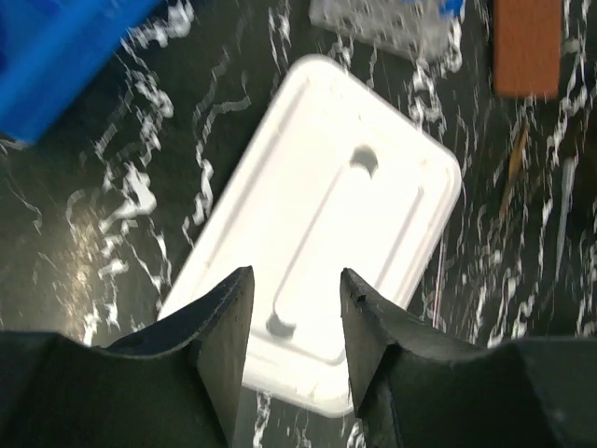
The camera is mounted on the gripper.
Which is farther away in this picture, the point at 234,387 or the white tray seen at 326,215?
The white tray seen at 326,215.
What's the distance between the blue bin seen at 65,48 and the point at 286,85?
6.5 in.
distance from camera to the point at 300,77?
12.7 in.
